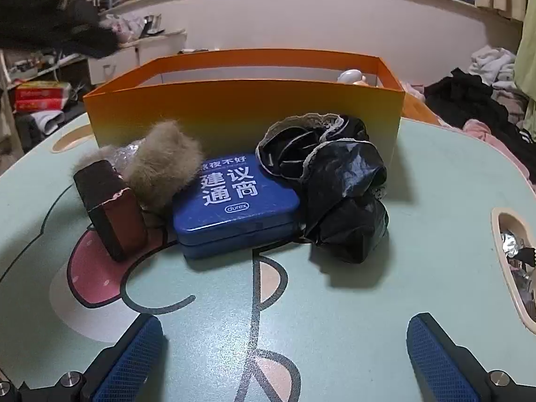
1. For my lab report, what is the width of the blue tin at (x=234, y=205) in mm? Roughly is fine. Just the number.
64
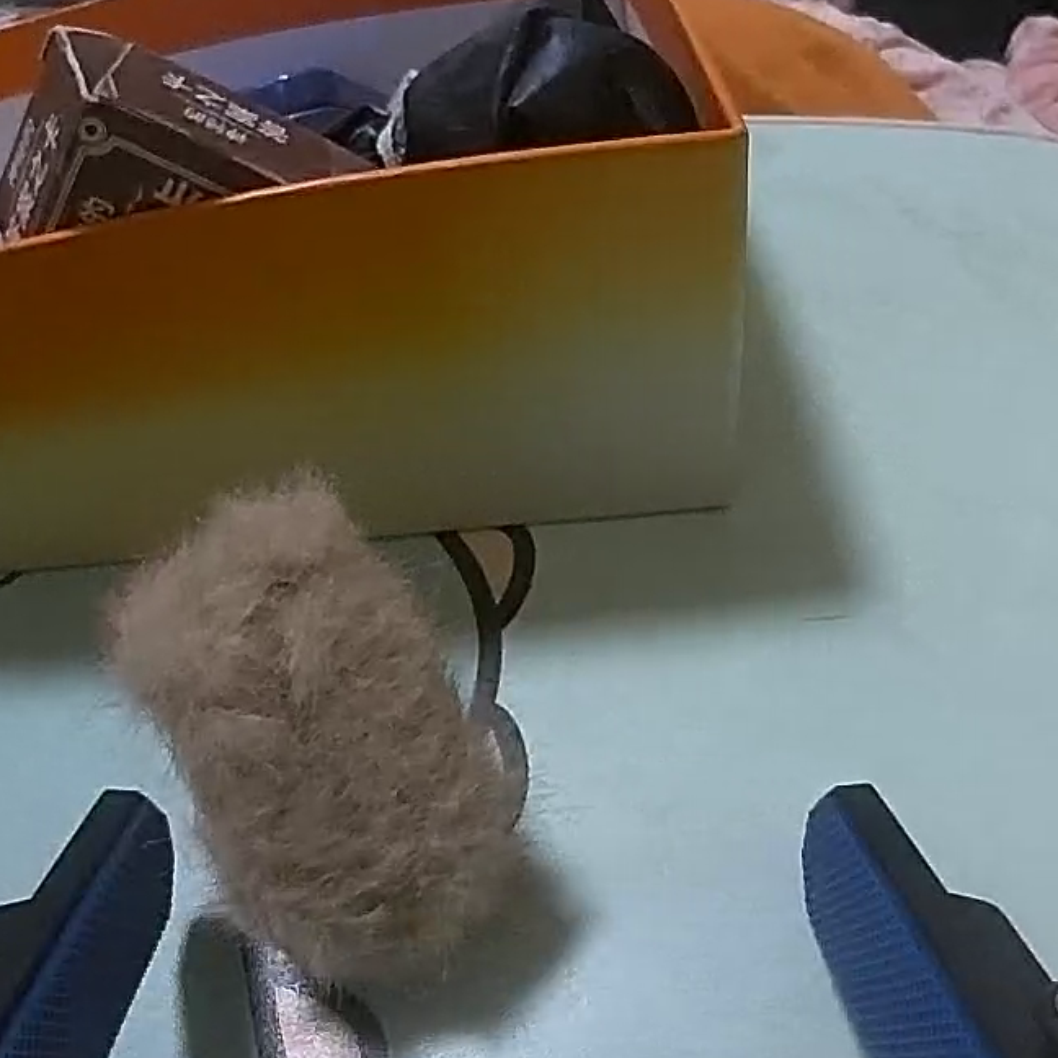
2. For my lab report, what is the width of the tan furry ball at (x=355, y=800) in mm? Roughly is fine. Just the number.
31
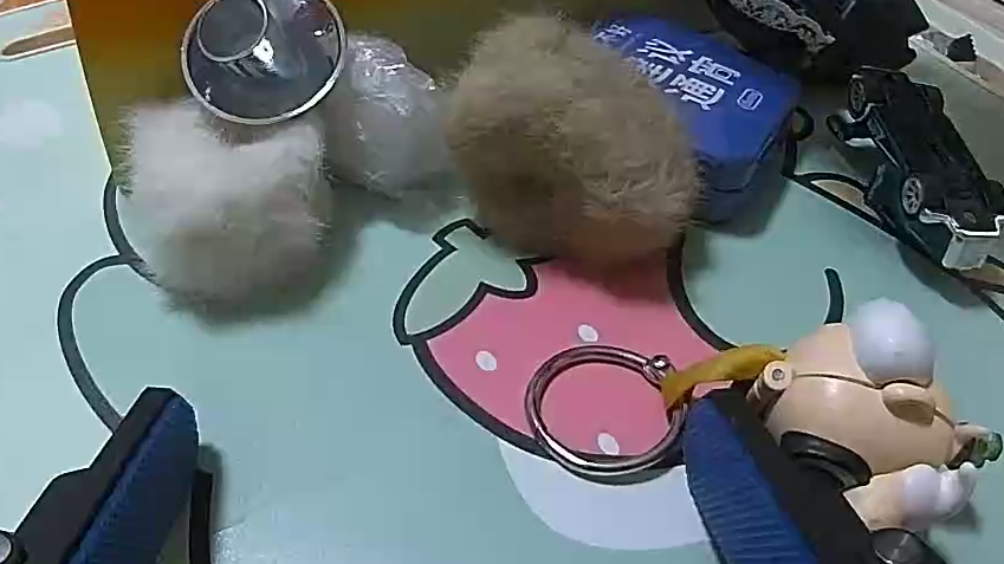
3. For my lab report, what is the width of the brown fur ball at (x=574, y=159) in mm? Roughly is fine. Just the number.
56
